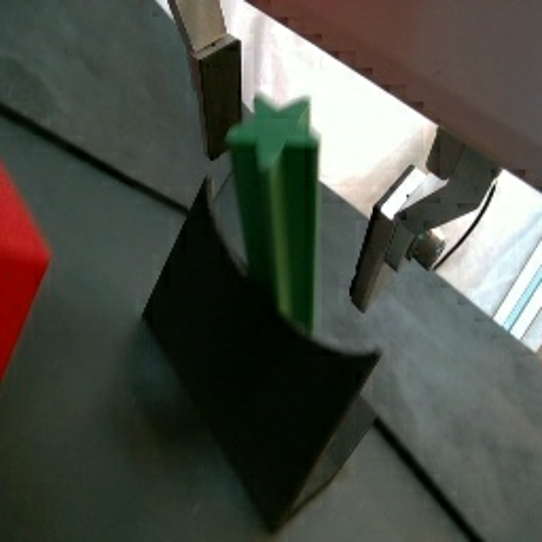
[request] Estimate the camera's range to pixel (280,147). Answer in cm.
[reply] 11.8
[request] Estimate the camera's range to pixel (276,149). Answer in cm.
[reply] 11.8
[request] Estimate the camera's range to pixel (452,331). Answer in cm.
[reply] 39.8
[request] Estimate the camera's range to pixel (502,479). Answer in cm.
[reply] 30.9
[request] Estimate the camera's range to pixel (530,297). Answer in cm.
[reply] 44.6
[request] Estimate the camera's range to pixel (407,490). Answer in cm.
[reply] 27.4
